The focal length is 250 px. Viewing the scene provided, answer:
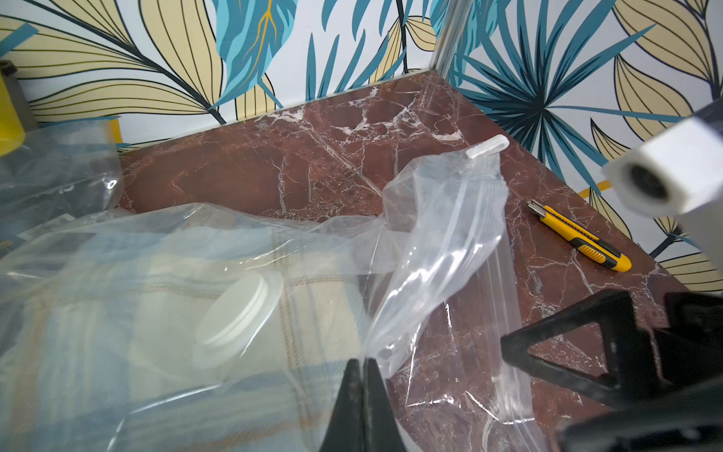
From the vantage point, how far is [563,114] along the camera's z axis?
0.485m

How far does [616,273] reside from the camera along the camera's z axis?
0.385 meters

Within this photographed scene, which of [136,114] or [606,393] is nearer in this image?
[606,393]

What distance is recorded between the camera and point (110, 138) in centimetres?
38.1

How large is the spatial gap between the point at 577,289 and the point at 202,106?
64.0 centimetres

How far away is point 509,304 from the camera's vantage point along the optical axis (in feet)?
1.110

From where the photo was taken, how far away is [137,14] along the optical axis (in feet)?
1.018

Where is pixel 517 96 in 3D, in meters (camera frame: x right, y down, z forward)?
(0.335, -0.260, 0.542)

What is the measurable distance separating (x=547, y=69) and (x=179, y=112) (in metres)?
0.661

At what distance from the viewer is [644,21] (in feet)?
1.181

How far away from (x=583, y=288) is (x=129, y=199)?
645 millimetres

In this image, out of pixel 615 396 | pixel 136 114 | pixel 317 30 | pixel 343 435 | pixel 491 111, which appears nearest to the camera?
pixel 343 435

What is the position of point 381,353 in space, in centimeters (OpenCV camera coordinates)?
(0.9, 5.4, 11.5)

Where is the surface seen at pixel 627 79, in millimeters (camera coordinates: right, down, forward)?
(418, -216, 396)

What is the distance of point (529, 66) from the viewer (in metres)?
0.501

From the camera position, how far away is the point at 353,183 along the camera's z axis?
15.97 inches

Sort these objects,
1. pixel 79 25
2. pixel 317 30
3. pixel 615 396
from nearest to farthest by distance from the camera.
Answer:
pixel 615 396
pixel 79 25
pixel 317 30

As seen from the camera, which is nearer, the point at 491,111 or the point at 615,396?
the point at 615,396

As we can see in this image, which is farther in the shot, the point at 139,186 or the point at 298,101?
the point at 298,101

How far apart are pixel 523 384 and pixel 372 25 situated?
598 mm

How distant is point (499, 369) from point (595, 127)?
1.448 ft

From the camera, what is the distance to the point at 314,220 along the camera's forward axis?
363 mm

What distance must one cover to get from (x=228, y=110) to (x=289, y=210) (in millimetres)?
234
